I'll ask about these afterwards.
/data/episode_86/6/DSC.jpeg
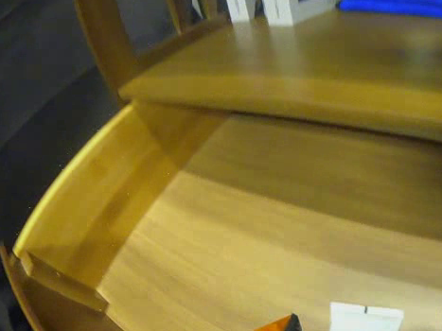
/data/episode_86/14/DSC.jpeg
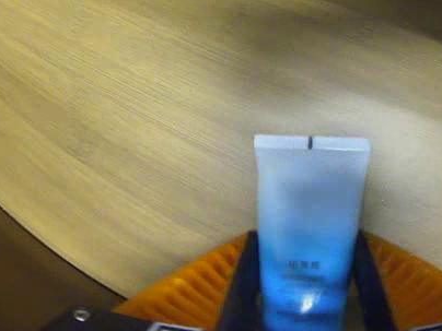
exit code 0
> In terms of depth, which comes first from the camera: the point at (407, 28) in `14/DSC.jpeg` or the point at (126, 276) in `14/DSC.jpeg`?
The point at (407, 28) in `14/DSC.jpeg`.
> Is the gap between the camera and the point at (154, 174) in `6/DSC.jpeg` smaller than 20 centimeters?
No.
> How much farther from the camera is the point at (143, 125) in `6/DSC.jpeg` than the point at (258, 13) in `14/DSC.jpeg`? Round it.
16 centimeters.
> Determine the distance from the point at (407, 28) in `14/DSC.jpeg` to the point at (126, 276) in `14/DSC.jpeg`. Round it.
19 centimeters.
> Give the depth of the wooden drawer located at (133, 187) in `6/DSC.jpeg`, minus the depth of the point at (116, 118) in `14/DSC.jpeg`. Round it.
14 centimeters.
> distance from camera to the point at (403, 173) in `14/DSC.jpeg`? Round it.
14 centimeters.
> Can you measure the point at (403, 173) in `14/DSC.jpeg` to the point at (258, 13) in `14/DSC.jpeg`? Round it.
11 centimeters.
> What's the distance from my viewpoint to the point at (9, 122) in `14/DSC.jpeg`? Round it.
19 centimeters.
